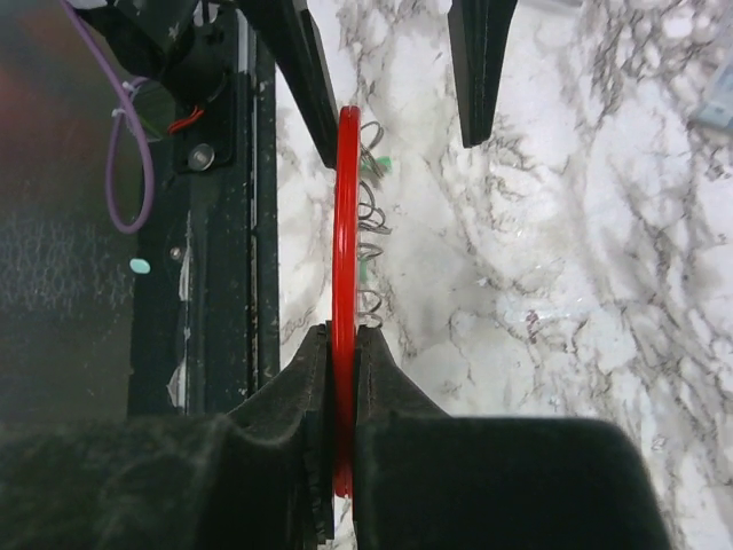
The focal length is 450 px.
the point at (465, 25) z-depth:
13 centimeters.
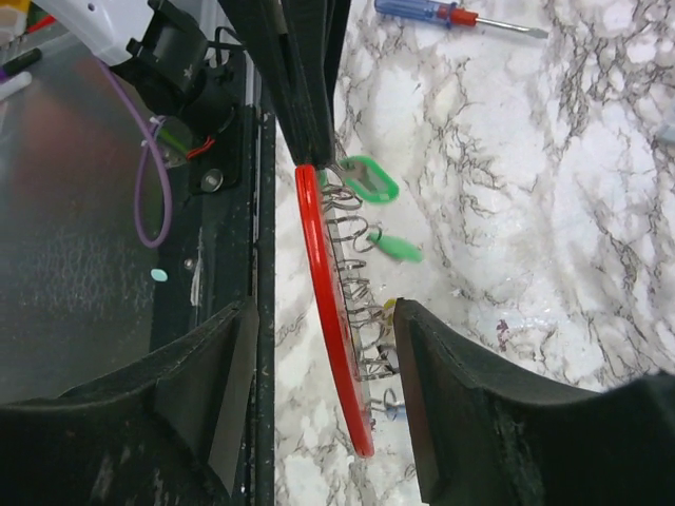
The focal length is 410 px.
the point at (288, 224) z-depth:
44 centimeters.
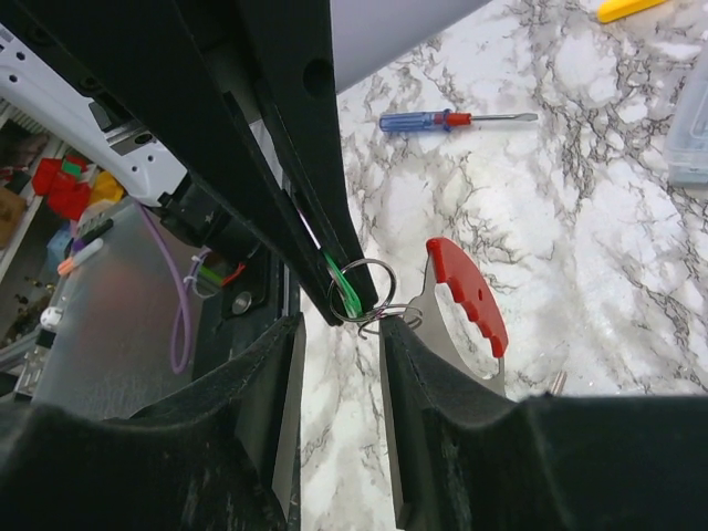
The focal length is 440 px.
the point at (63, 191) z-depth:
223 centimeters.
